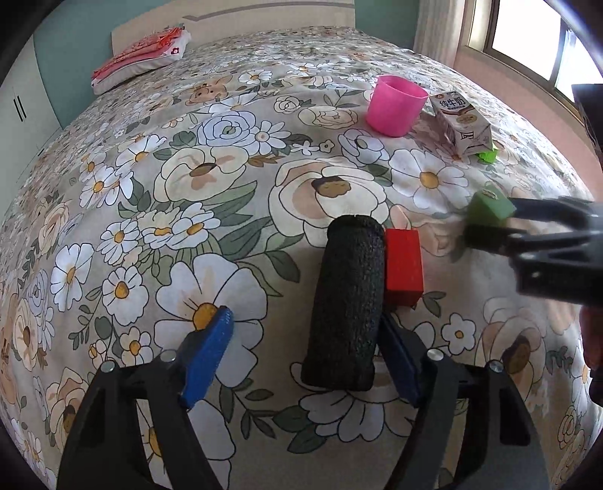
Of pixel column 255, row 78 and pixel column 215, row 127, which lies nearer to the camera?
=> pixel column 215, row 127
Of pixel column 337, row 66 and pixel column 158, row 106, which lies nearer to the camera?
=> pixel column 158, row 106
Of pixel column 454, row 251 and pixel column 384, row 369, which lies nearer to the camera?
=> pixel column 384, row 369
